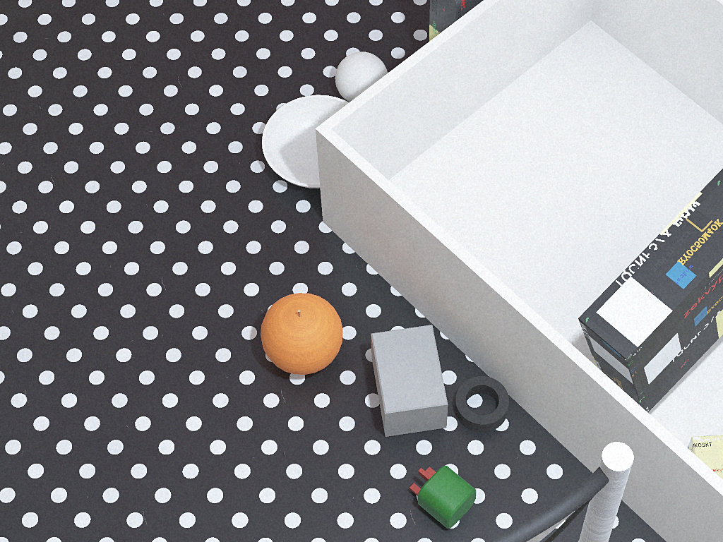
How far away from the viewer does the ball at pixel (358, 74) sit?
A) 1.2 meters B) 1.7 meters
B
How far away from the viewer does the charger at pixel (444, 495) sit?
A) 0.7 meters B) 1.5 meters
B
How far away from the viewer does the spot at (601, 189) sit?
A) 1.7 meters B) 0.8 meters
A
